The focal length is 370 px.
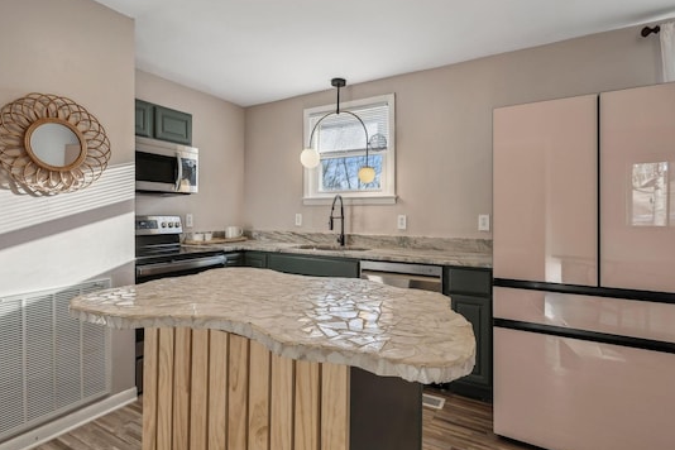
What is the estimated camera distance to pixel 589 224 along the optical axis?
6.19 ft

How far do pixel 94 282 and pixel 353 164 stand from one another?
7.86 ft

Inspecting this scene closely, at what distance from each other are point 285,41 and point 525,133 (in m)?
1.77

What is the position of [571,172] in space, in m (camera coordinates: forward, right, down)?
(1.93, 1.21, -0.27)

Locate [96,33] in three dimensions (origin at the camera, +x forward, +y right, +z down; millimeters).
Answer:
(2248, -1483, -1179)

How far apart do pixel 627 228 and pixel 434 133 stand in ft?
5.72

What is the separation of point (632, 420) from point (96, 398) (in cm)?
295

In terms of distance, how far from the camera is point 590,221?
1.88 metres

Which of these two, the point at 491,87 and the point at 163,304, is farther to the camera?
the point at 491,87

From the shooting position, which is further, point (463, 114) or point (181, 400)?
point (463, 114)

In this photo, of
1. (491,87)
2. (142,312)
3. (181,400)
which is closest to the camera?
(142,312)

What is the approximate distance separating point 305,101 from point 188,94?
1178mm

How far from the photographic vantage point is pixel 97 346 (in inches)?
90.5

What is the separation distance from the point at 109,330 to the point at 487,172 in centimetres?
296

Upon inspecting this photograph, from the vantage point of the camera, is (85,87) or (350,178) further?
(350,178)

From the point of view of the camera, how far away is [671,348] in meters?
1.73

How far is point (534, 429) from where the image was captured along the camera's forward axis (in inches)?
80.3

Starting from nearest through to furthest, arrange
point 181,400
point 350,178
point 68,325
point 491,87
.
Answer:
1. point 181,400
2. point 68,325
3. point 491,87
4. point 350,178

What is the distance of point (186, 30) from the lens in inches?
101

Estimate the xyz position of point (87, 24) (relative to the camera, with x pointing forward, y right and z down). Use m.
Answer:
(2.20, -1.51, -1.21)

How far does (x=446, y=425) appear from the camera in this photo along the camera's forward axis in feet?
7.55

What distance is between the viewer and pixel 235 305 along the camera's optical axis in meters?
1.15

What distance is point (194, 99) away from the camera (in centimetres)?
377
